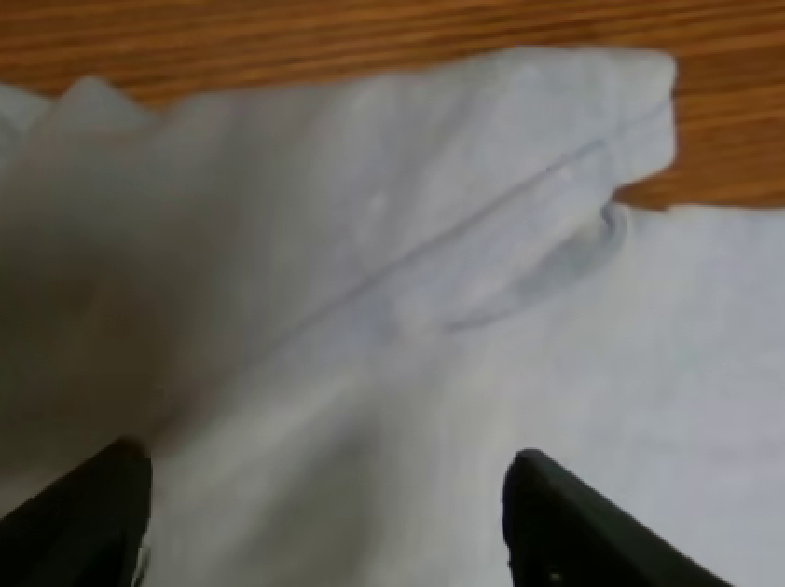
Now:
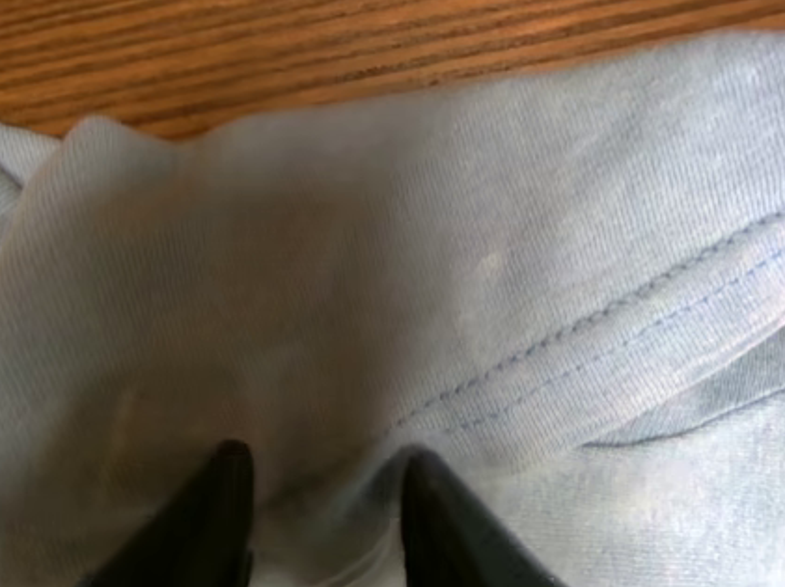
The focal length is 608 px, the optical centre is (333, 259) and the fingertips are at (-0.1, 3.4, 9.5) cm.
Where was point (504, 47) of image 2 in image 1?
[388, 49]
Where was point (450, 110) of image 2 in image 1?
[352, 88]
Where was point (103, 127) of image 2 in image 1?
[96, 87]
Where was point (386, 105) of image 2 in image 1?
[307, 83]
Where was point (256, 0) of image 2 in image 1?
[210, 2]
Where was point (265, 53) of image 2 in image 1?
[215, 41]
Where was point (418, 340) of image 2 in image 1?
[331, 249]
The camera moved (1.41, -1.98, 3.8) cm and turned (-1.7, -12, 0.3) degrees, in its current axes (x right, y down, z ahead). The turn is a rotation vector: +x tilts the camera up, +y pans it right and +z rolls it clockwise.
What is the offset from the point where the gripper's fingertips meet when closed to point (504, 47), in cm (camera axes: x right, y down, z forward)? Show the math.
Match in image 1: (388, 49)
Lens distortion: small
Without the rotation = (388, 49) rotated by (1.7, 12, -0.3) degrees = (521, 18)
Parallax in y = 18 - 47 = -29 px
Pixels from centre = 18 - 259 = -241 px
Depth = (focal length × move down - pixels from centre × move ahead) / parallax = (608 × (-1.98) - (-241) × 3.8) / (-29) = (-1203.84 - (-915.8)) / (-29) = -288.04 / (-29) = 9.9 cm
Right of the camera = (x - centre x) × depth / focal length = (504 - 333) × 9.9 / 608 = 2.8 cm
Down from the camera = (y - centre y) × depth / focal length = (47 - 259) × 9.9 / 608 = -3.5 cm
From the fingertips = (right, down, depth) - fingertips = (2.8, -3.5, 9.9) - (-0.1, 3.4, 9.5) = (2.9, -6.9, 0.4) cm
Between the fingers? no
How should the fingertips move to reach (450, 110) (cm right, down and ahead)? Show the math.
Match in image 1: (352, 88)
Lens distortion: small
Without the rotation = (352, 88) rotated by (1.7, 12, -0.3) degrees = (482, 63)
Parallax in y = 63 - 110 = -47 px
Pixels from centre = 63 - 259 = -196 px
Depth = (focal length × move down - pixels from centre × move ahead) / parallax = (608 × (-1.98) - (-196) × 3.8) / (-47) = (-1203.84 - (-744.8)) / (-47) = -459.04 / (-47) = 9.8 cm
Right of the camera = (x - centre x) × depth / focal length = (450 - 333) × 9.8 / 608 = 1.9 cm
Down from the camera = (y - centre y) × depth / focal length = (110 - 259) × 9.8 / 608 = -2.4 cm
From the fingertips = (right, down, depth) - fingertips = (1.9, -2.4, 9.8) - (-0.1, 3.4, 9.5) = (2.0, -5.8, 0.3) cm
Between the fingers? no
